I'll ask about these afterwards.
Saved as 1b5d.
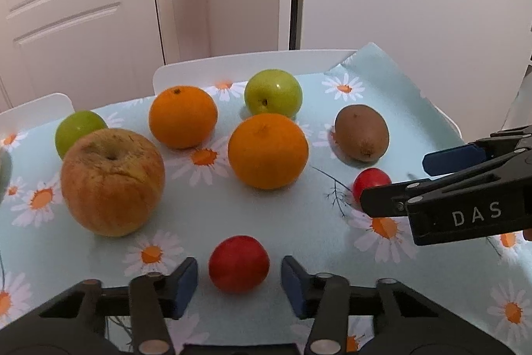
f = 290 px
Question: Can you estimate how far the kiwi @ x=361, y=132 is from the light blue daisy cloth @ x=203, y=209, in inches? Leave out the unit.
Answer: 5.5

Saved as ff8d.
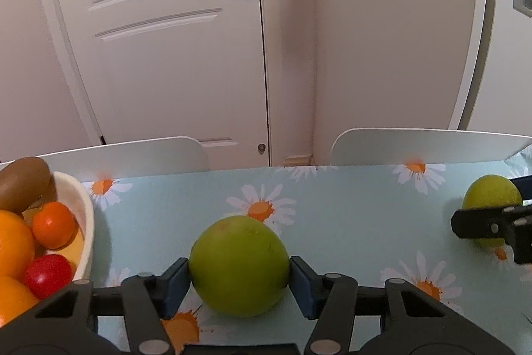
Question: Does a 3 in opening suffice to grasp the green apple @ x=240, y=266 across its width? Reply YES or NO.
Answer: YES.

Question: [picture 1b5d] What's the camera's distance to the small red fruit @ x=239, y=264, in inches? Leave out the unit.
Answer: 5.5

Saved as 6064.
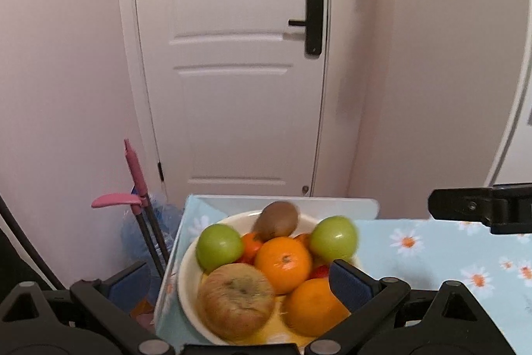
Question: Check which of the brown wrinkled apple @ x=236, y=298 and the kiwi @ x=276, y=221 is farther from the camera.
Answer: kiwi

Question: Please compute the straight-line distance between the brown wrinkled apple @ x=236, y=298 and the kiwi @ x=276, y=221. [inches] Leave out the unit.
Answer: 4.2

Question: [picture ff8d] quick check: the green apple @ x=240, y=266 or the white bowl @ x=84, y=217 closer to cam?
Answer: green apple

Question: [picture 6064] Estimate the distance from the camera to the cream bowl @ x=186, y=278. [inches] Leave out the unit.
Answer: 11.8

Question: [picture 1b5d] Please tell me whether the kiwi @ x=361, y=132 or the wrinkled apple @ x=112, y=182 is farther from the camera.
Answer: kiwi

